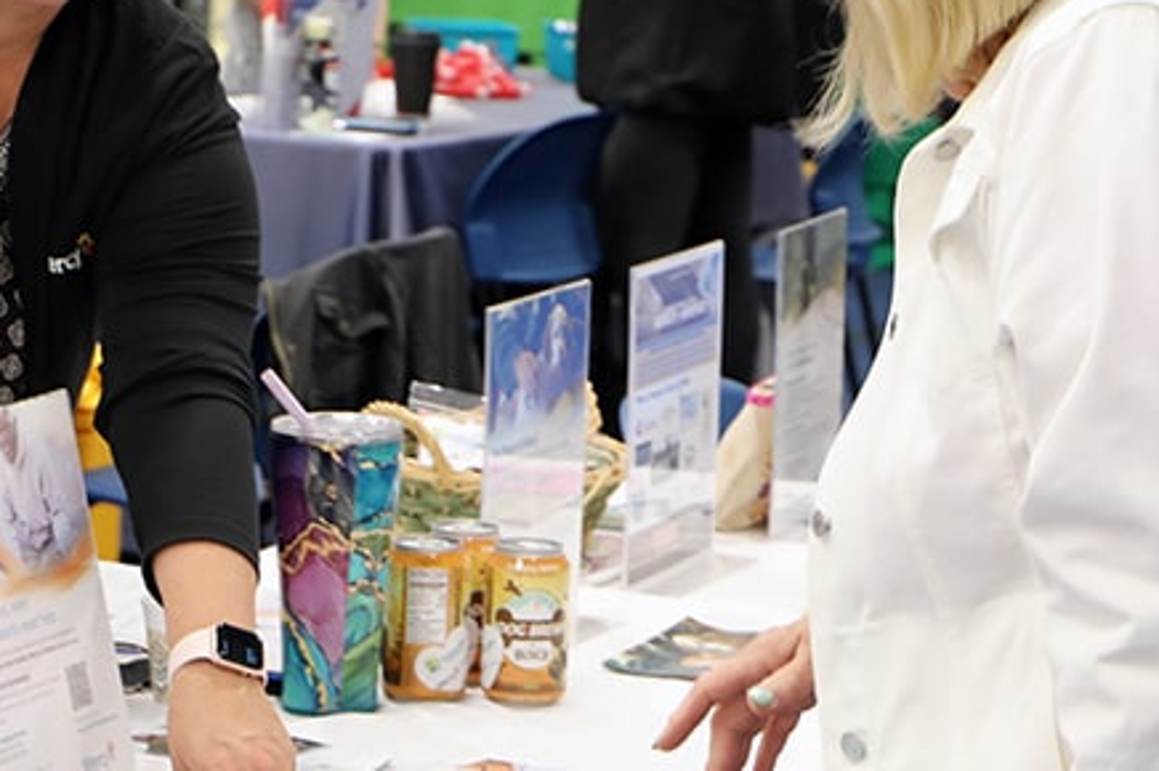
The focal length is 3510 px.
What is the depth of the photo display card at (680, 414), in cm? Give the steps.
Endpoints: (676, 254), (667, 579)
True size ~ 27.2 cm
Size in pixels = sqrt((676 - 667)**2 + (579 - 254)**2) = 325 px
Distance from the camera = focal length * true size / size in pixels = 3510 * 27.2 / 325 = 293.8 cm
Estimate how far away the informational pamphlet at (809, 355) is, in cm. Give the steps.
Endpoints: (805, 221), (801, 538)
True size ~ 27.9 cm
Size in pixels = sqrt((805 - 801)**2 + (538 - 221)**2) = 317 px
Distance from the camera = focal length * true size / size in pixels = 3510 * 27.9 / 317 = 308.9 cm
